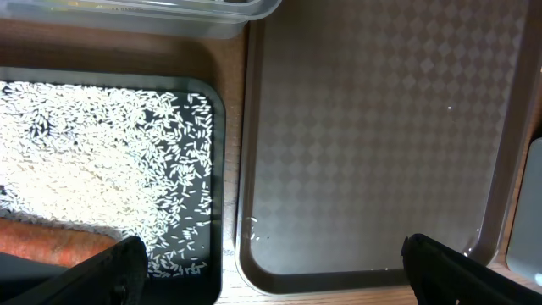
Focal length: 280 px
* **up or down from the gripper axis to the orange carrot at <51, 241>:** down
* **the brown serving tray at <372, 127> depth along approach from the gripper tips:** 18 cm
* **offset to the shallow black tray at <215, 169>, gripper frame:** left: 5 cm, down: 5 cm and forward: 14 cm
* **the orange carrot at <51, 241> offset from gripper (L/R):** left: 17 cm
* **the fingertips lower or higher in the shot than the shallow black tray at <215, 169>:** lower
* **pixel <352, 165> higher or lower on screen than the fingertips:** higher
